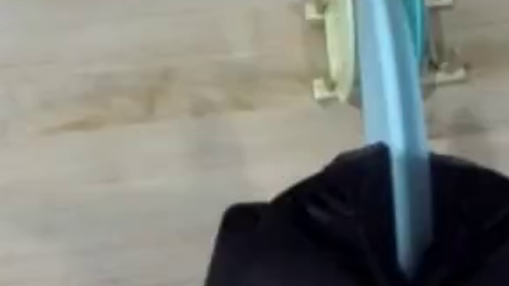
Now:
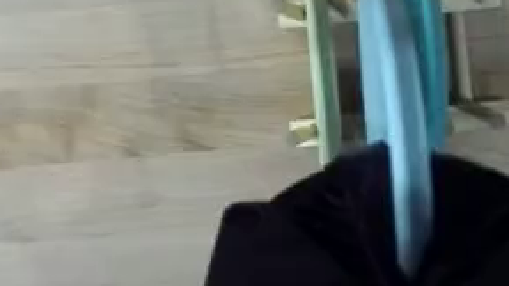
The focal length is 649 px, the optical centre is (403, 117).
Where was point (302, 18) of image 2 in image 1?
[322, 13]
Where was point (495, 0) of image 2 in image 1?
[450, 2]
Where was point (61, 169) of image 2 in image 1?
[141, 127]
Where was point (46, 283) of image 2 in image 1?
[123, 214]
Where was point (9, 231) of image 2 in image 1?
[97, 175]
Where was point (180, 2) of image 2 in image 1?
[234, 11]
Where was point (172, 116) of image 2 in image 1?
[227, 86]
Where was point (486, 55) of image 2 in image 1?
[448, 37]
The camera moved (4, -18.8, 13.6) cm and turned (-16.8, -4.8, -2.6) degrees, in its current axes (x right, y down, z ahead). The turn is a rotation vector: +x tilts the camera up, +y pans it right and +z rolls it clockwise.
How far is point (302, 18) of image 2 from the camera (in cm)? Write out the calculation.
In image 1: (322, 13)
Lens distortion: small
Without the rotation = (322, 13) rotated by (16.8, 4.8, 2.6) degrees = (382, -199)
Parallax in y = -199 - 18 = -217 px
Pixels from centre = -199 - 117 = -316 px
Depth = (focal length * move down - pixels from centre * move ahead) / parallax = (649 * (-18.8) - (-316) * 13.6) / (-217) = (-12201.2 - (-4297.6)) / (-217) = -7903.6 / (-217) = 36.4 cm
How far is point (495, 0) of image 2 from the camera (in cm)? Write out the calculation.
In image 1: (450, 2)
Lens distortion: small
Without the rotation = (450, 2) rotated by (16.8, 4.8, 2.6) degrees = (524, -210)
Parallax in y = -210 - 0 = -210 px
Pixels from centre = -210 - 117 = -327 px
Depth = (focal length * move down - pixels from centre * move ahead) / parallax = (649 * (-18.8) - (-327) * 13.6) / (-210) = (-12201.2 - (-4447.2)) / (-210) = -7754 / (-210) = 36.9 cm
